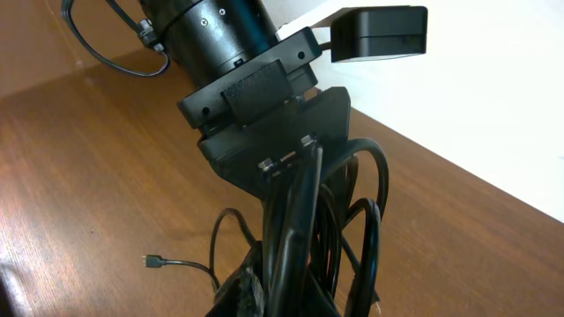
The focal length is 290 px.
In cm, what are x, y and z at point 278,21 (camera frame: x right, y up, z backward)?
(-0.2, 36.3, -76.2)

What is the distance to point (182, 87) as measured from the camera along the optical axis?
0.769m

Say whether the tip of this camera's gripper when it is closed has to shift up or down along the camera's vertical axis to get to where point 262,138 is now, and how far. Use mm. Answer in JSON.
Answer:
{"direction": "up", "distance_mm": 42}

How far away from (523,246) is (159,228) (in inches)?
24.71

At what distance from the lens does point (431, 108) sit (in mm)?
588

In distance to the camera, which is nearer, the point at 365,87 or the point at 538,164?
the point at 538,164

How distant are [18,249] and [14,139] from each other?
0.971 ft

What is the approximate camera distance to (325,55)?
27.80 inches

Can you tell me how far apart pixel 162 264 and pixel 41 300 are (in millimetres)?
167

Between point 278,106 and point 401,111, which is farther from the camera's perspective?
point 401,111

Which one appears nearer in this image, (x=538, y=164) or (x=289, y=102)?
(x=289, y=102)

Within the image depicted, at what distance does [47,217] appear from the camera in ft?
1.628

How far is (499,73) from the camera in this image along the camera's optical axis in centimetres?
47.4

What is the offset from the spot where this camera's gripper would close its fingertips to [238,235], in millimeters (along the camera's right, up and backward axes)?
(-70, -98, -391)

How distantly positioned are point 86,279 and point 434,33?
709 millimetres

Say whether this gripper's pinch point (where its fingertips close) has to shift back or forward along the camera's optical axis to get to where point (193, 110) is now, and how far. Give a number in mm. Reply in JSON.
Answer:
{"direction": "forward", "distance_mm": 20}

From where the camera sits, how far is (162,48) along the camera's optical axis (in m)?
0.151

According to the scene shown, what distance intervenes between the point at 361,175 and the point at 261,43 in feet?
1.609

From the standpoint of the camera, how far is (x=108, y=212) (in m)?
0.507

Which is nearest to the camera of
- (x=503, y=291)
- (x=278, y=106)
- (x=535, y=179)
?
(x=278, y=106)

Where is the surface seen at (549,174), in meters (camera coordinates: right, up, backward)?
(0.474, -0.031, -0.498)

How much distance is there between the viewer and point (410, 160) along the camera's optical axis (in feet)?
2.014

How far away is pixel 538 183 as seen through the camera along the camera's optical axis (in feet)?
1.699

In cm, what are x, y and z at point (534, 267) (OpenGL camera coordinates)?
(41.6, -18.0, -46.4)

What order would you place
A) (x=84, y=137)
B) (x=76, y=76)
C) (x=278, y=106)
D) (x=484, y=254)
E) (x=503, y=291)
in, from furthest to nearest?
(x=76, y=76) > (x=84, y=137) > (x=484, y=254) > (x=503, y=291) > (x=278, y=106)

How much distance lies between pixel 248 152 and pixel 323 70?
66.8 centimetres

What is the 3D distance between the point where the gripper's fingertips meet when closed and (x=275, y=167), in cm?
4.2
